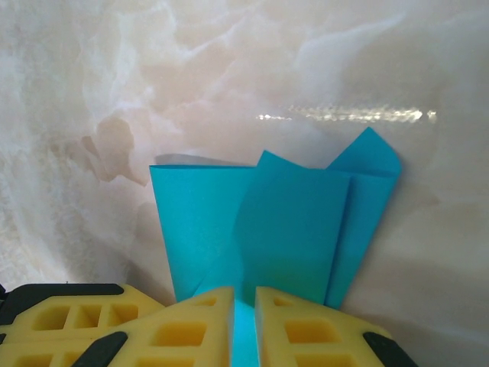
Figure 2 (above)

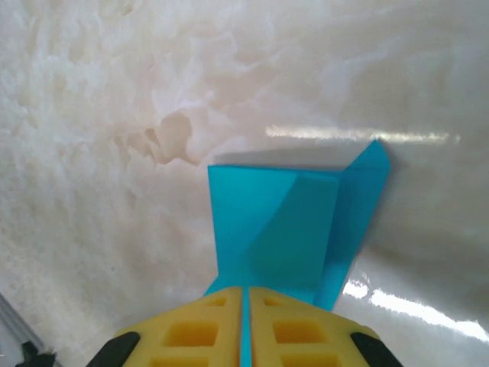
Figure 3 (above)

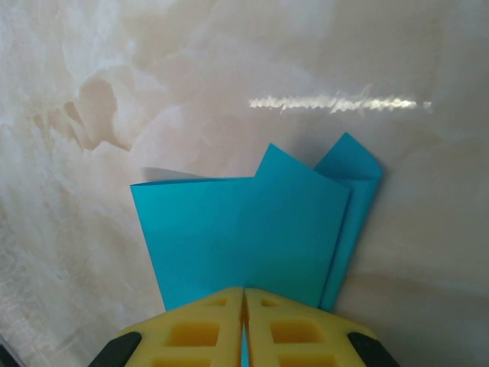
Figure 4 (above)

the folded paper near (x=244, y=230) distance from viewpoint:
8.3 cm
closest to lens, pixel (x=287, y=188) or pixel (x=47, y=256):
Pixel (x=287, y=188)
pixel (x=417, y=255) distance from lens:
6.1 cm
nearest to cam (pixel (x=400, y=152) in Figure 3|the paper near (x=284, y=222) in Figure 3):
Pixel (x=400, y=152) in Figure 3
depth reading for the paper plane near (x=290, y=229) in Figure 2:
7.8 cm
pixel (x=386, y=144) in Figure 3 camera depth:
9.7 cm
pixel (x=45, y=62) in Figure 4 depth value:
12.8 cm
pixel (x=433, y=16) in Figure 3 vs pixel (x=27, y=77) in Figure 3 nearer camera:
Pixel (x=433, y=16) in Figure 3
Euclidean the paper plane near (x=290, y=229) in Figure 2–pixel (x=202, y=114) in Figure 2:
4.2 cm
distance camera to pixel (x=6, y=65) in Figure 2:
16.5 cm
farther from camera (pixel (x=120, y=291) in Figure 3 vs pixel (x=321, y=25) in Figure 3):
Pixel (x=120, y=291) in Figure 3
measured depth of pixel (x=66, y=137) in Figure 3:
23.9 cm
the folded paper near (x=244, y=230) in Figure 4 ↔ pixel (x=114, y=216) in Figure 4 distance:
7.1 cm
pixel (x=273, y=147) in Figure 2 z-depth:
7.8 cm
